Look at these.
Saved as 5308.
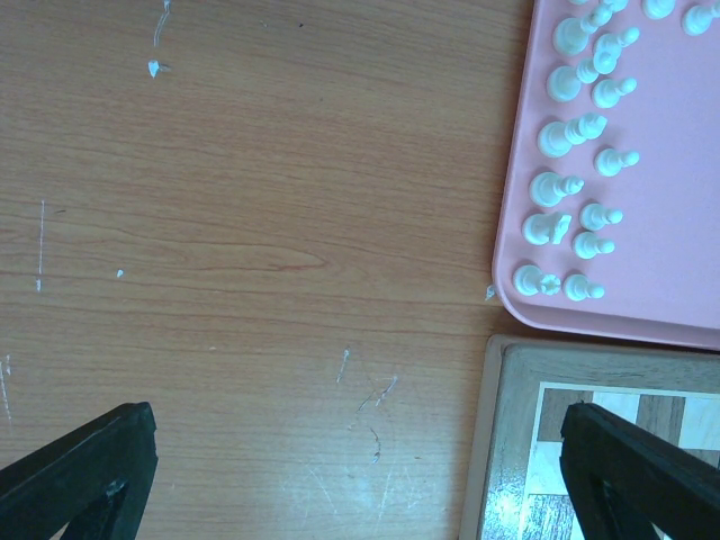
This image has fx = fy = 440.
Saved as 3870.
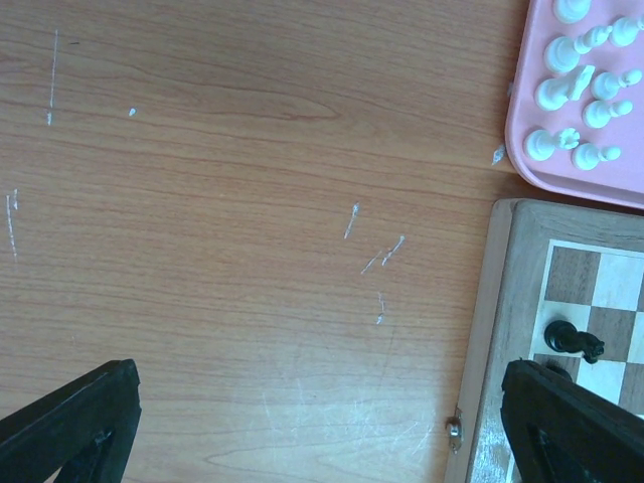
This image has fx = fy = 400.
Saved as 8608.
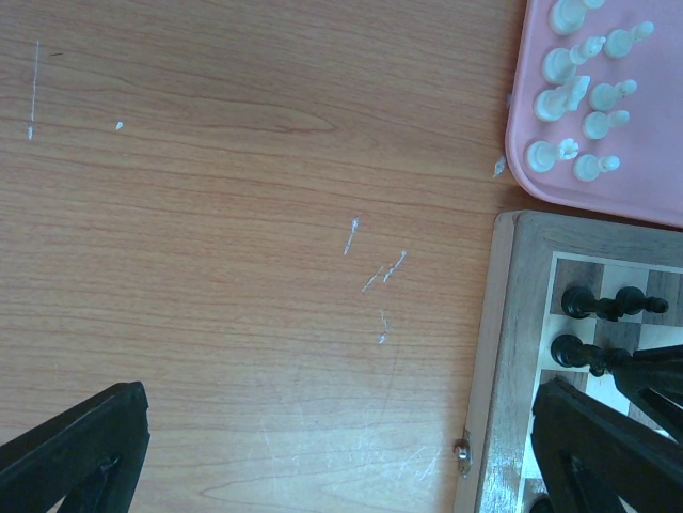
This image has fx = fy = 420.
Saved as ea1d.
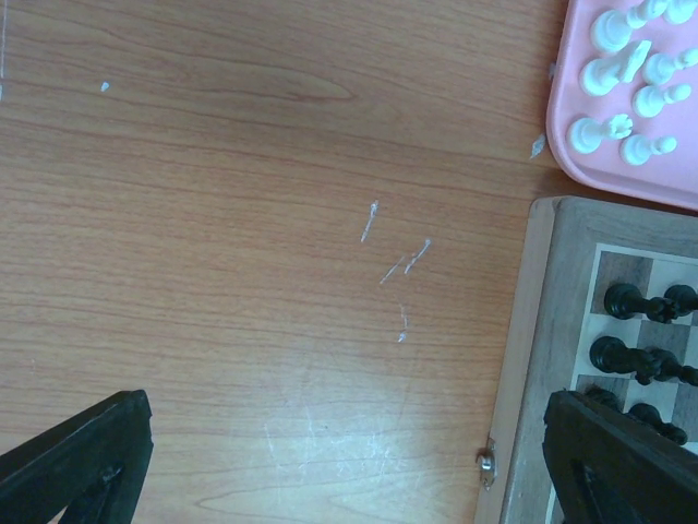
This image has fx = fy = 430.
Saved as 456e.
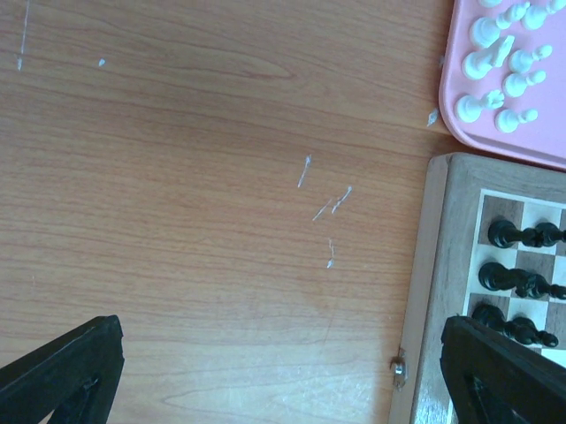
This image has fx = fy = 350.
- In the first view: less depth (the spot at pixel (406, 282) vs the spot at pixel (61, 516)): The spot at pixel (61, 516).
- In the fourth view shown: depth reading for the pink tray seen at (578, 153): 8.5 inches.
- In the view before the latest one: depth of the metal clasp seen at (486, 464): 8.8 inches.
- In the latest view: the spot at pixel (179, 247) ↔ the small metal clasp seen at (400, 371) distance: 6.3 inches.
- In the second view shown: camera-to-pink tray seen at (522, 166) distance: 8.6 inches.
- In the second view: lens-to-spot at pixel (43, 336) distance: 8.1 inches.
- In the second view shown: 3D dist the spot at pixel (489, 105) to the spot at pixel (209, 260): 7.2 inches.
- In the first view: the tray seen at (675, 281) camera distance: 10.6 inches.
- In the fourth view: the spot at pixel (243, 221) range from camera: 7.7 inches.
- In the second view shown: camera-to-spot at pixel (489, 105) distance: 9.0 inches.
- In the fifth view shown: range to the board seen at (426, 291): 8.3 inches.
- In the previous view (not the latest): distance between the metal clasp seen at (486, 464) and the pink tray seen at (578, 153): 6.6 inches.
